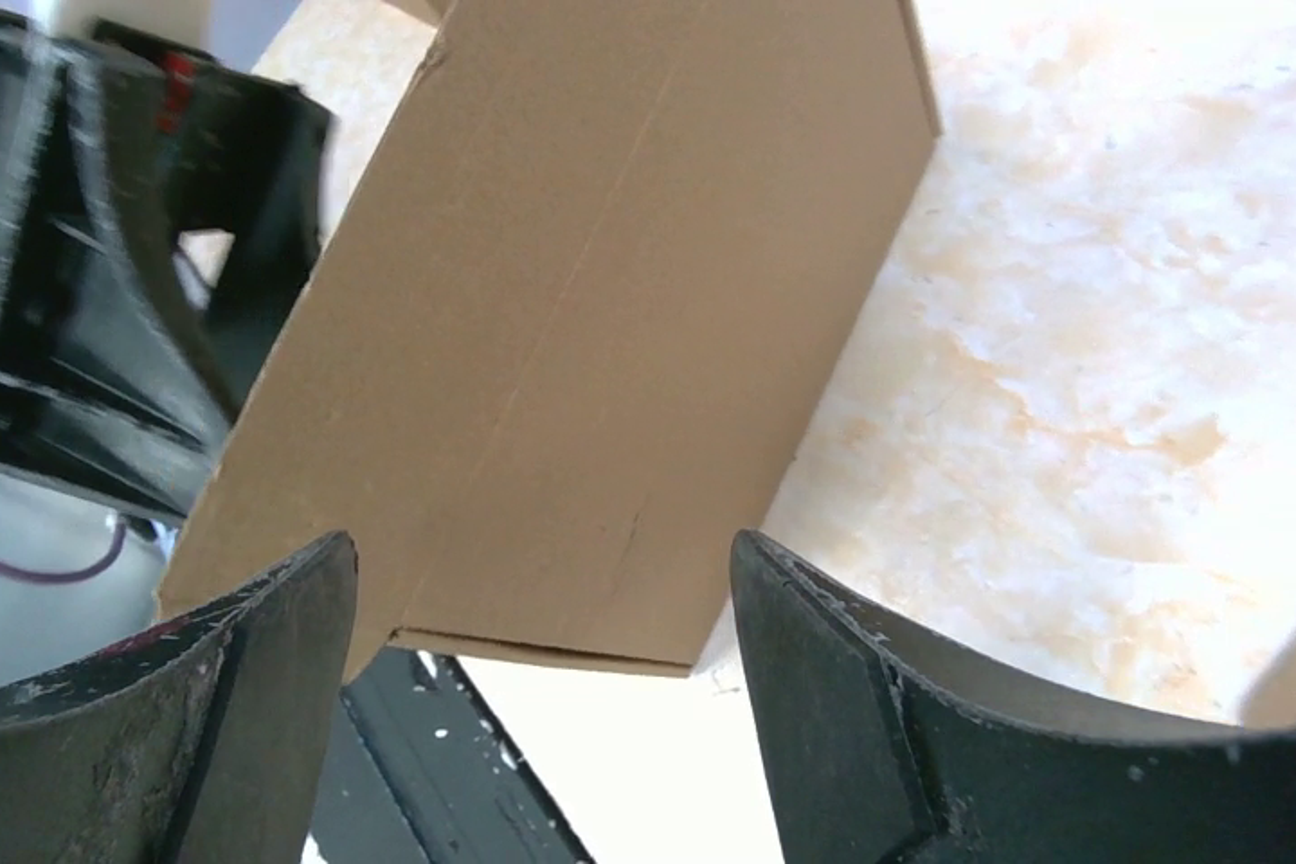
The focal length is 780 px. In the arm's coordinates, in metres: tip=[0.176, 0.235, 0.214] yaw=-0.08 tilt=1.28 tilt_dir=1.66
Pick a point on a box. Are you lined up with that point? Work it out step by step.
Box: pixel (539, 387)
Where the gripper would land if lowered vertically: (786, 645)
Offset right in the picture ≈ -0.017 m
Offset up in the picture ≈ 0.047 m
Picture right, in the arm's axes = (cos(yaw), sin(yaw)) = (cos(-0.08), sin(-0.08)) = (0.997, -0.080)
Picture up, in the arm's axes = (-sin(yaw), cos(yaw)) = (0.080, 0.997)
Move = offset right × picture right + offset up × picture up = -0.017 × (0.997, -0.080) + 0.047 × (0.080, 0.997) = (-0.013, 0.048) m
Target = tip + move = (0.176, 0.235) + (-0.013, 0.048) = (0.163, 0.283) m
Distance to move = √((-0.013)² + 0.048²) = 0.050 m
Lined up (within 0.02 m)? 0.050 ≥ 0.02, so no
